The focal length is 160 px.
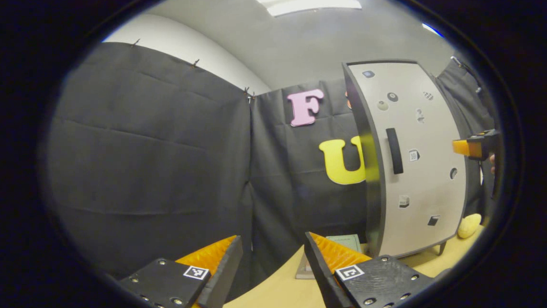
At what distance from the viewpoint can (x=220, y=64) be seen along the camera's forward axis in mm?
1563

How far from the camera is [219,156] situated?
0.927m

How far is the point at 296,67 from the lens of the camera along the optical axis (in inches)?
88.11

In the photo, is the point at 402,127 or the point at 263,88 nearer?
the point at 402,127

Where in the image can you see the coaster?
[346,244]

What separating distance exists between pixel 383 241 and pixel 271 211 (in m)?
0.793

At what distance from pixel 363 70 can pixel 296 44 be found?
1.902 metres

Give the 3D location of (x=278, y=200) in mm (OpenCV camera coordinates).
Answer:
(33, 362, 1004)

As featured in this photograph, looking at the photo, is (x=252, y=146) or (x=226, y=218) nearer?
(x=226, y=218)

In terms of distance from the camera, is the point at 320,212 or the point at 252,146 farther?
the point at 252,146

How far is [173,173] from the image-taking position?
616 millimetres

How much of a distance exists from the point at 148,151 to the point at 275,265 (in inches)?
48.38

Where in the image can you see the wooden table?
(279, 301)

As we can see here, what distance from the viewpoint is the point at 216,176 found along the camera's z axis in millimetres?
859

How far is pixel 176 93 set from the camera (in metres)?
0.700

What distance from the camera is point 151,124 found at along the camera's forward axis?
54.6 centimetres

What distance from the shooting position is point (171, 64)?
0.649m

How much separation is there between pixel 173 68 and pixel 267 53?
1.779m

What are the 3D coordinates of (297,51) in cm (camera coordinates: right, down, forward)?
(37.5, -180.3, 184.2)
